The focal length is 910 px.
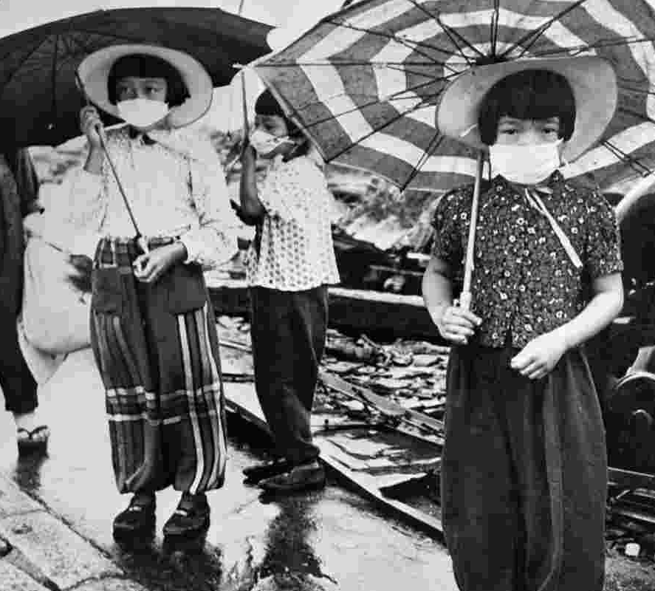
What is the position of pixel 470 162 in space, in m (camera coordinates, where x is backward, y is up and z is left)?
(-2.69, 0.40, -0.42)

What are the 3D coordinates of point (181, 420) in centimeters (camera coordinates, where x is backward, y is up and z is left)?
(-346, -48, 56)

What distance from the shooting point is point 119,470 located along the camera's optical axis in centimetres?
349

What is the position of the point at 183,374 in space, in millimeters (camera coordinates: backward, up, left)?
(-3429, -296, 542)

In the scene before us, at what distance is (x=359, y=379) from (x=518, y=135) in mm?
2007

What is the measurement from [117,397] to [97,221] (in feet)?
2.17

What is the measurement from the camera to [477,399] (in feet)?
8.33

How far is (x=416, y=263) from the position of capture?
332 centimetres

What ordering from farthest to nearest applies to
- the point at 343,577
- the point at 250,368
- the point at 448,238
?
the point at 250,368
the point at 343,577
the point at 448,238

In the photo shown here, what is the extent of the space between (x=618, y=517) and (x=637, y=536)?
0.33 ft

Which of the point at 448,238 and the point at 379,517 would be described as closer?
the point at 448,238

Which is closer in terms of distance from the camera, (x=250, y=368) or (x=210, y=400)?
(x=210, y=400)

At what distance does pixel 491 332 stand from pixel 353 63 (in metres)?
0.84

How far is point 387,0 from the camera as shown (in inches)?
91.6

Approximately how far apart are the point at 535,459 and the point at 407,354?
5.03 ft

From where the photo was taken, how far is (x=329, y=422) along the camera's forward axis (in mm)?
4140

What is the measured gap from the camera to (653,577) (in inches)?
118

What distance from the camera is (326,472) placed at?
12.8 ft

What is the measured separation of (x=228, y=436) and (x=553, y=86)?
8.00 feet

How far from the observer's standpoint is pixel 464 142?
2548 mm

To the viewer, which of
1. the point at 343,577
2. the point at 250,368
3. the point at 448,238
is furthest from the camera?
the point at 250,368

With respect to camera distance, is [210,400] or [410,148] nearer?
[410,148]

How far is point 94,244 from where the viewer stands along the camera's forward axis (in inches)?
133
